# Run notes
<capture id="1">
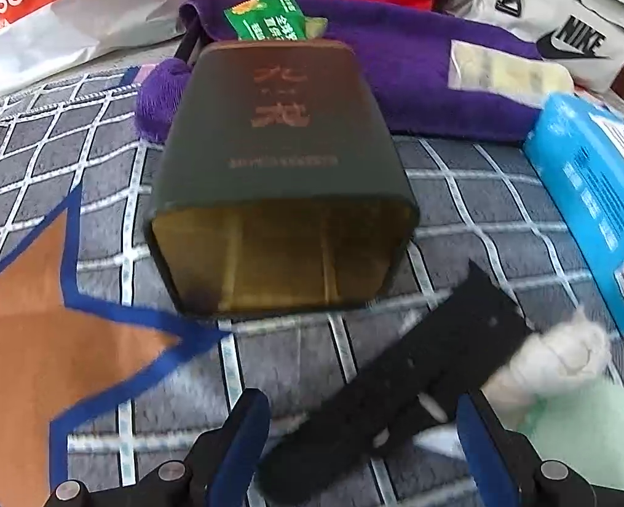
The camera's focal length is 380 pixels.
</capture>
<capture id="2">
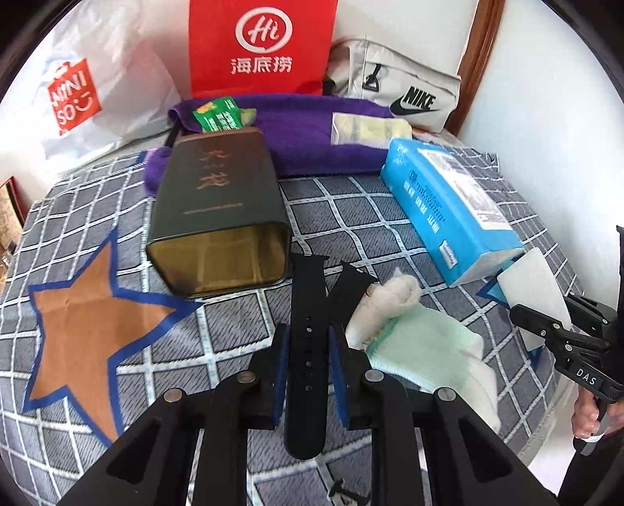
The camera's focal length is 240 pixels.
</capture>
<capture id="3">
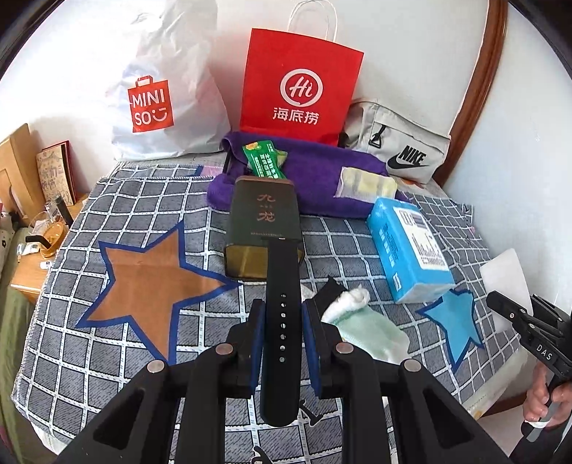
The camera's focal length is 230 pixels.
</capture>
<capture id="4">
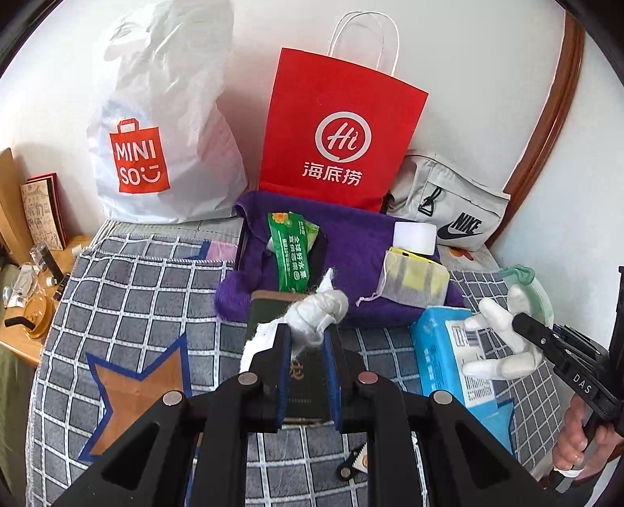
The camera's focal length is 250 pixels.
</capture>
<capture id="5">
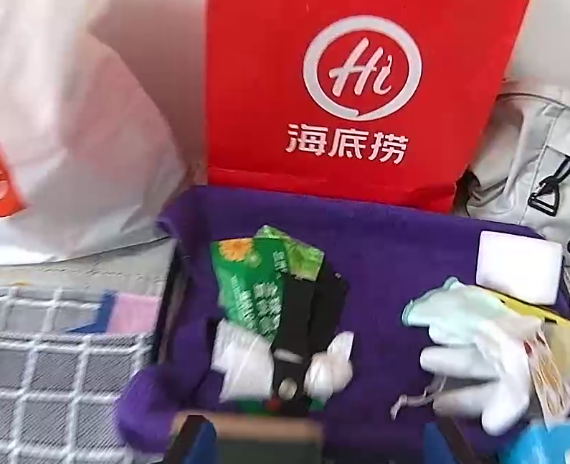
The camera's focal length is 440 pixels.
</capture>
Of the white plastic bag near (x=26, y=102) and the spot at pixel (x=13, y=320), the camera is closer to the white plastic bag near (x=26, y=102).
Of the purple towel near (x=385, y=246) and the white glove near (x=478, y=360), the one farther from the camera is the purple towel.
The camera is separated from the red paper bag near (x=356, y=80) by 12 inches.
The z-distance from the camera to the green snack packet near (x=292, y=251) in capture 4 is 13 inches.
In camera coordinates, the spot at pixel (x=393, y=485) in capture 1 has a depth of 4 inches.
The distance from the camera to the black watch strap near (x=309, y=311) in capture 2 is 5 inches.
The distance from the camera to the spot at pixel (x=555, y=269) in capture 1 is 7 inches.
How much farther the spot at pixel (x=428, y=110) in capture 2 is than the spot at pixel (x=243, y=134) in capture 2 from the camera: 9 inches.
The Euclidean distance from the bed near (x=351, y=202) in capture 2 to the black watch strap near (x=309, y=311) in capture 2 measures 5 inches.
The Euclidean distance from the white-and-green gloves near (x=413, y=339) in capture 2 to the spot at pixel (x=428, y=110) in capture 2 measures 20 inches.
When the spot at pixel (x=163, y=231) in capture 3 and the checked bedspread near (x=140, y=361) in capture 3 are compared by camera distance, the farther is the spot at pixel (x=163, y=231) in capture 3.
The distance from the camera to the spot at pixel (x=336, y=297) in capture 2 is 6 inches.
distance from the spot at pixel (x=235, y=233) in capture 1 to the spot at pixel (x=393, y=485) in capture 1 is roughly 4 inches
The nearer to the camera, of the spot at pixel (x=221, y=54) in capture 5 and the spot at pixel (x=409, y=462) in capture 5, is the spot at pixel (x=409, y=462) in capture 5.
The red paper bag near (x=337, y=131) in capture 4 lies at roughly 13 inches from the camera.
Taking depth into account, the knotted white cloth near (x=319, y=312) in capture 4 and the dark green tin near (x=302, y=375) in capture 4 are 4 inches apart.
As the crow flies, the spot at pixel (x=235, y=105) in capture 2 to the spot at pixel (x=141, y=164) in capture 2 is 6 inches.
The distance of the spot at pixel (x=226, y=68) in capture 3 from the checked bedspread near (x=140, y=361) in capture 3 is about 22 inches.
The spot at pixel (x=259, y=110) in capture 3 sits 16 inches from the camera.
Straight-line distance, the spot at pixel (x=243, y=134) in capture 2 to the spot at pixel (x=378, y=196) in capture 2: 6 inches.
